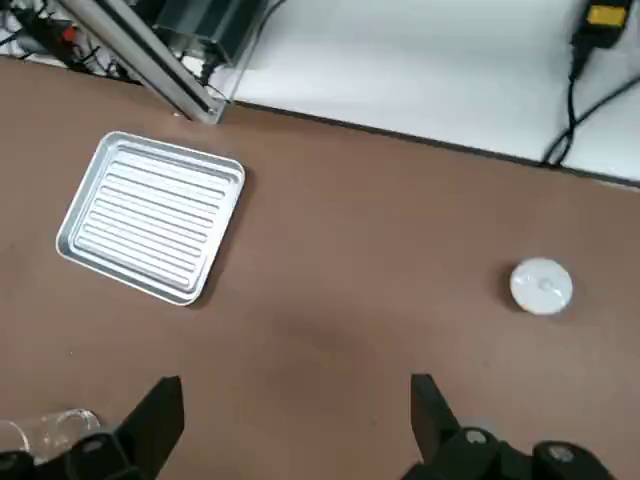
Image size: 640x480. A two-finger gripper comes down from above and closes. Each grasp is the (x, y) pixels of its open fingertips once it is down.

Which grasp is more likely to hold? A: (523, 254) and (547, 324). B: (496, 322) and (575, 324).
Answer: A

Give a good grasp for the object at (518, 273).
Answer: [[513, 256], [555, 323]]

